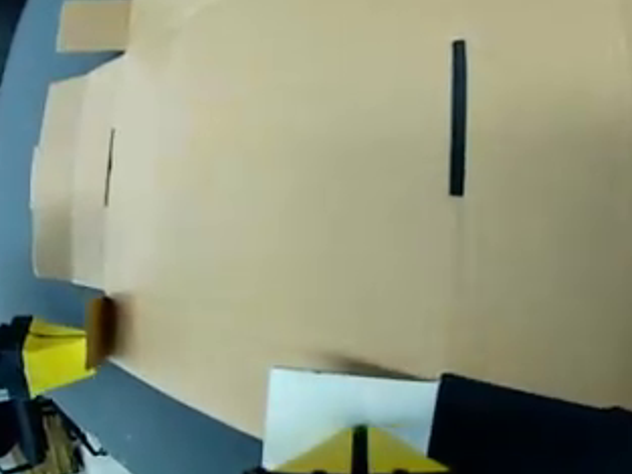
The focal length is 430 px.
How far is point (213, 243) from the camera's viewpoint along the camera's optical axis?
0.511ft

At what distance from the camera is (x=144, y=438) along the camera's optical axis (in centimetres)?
19.3

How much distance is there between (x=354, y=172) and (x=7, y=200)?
0.475m

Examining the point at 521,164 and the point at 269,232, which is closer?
the point at 521,164

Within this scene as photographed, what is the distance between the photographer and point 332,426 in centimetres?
10.7

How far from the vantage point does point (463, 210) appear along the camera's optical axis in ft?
0.328

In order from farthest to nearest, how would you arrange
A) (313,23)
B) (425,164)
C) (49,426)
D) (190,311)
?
(49,426), (190,311), (313,23), (425,164)

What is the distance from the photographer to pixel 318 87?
0.425 ft

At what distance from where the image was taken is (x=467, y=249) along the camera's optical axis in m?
0.099

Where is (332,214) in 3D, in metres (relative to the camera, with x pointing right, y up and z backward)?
(0.005, 0.006, -0.124)

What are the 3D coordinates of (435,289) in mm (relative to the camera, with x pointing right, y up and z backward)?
(30, -13, -104)

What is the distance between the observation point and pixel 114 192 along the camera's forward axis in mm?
210

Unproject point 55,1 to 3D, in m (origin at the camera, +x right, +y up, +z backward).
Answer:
(-0.318, 0.286, -0.379)

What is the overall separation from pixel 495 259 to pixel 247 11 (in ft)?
0.442

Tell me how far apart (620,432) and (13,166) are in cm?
54.5

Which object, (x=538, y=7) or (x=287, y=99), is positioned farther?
(x=287, y=99)

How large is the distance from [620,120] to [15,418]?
2407 millimetres

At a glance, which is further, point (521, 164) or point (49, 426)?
point (49, 426)

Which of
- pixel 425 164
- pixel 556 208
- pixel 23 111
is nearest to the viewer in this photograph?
pixel 556 208

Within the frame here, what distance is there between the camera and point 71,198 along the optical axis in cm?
24.0

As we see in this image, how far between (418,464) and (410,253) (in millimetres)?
53

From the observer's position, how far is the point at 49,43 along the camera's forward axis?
1.155ft

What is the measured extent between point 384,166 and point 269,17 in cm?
8.1
